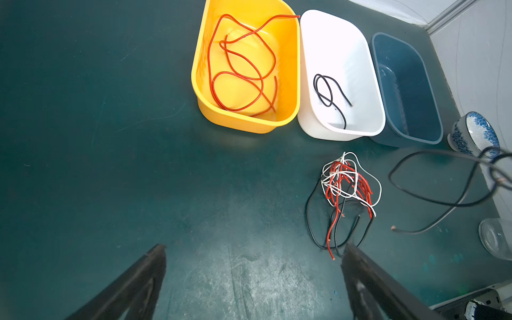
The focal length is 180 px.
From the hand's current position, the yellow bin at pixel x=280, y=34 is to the right.
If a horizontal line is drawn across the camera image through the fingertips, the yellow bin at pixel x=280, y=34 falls above it.
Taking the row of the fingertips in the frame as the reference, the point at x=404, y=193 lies above it.
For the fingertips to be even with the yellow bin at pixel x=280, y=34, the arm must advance 365 millimeters.
